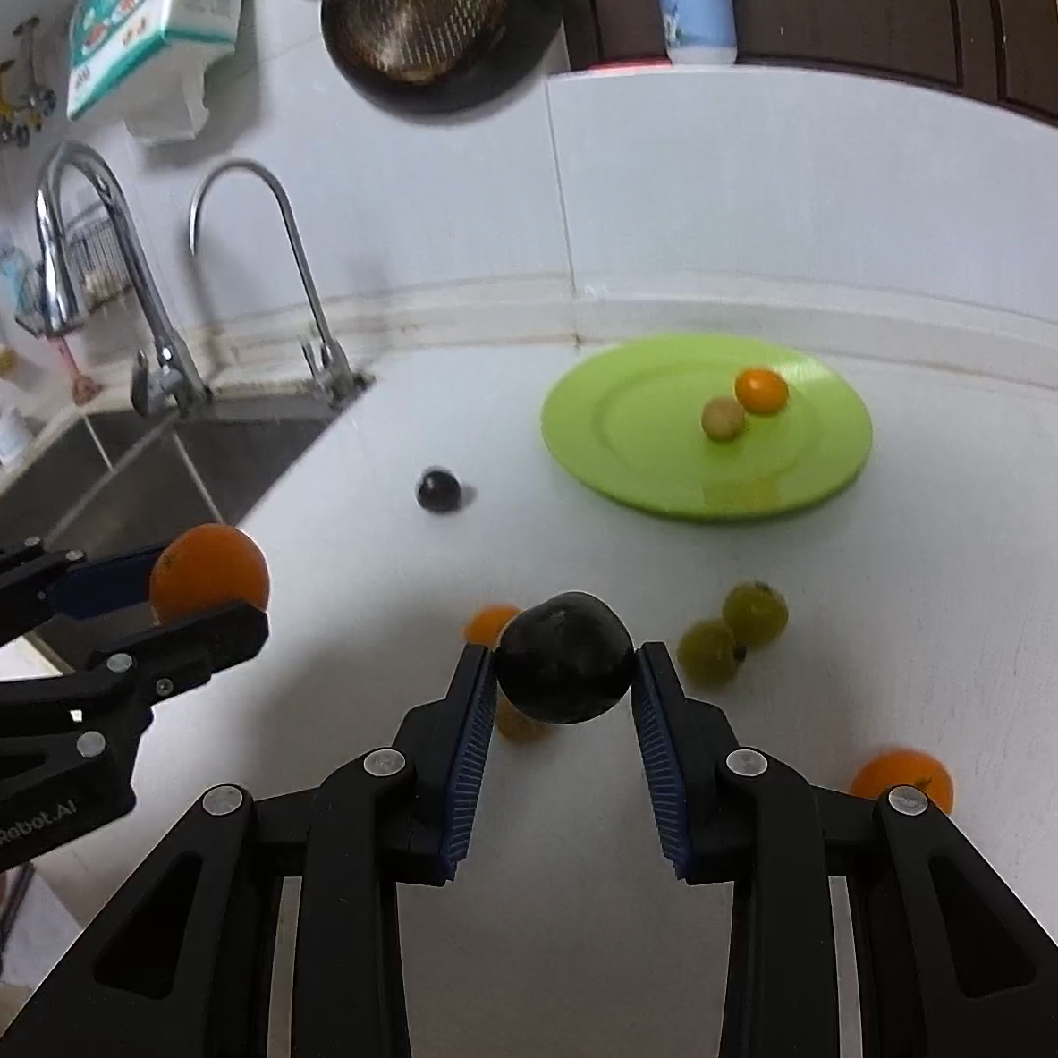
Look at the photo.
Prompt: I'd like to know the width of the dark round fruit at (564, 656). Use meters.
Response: 0.030 meters

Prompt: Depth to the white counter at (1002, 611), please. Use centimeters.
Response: 21.5 centimeters

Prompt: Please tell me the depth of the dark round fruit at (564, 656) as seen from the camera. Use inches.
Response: 4.2 inches

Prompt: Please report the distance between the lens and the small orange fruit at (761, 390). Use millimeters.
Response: 344 millimeters

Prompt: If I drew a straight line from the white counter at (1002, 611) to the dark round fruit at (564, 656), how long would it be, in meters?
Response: 0.253 meters

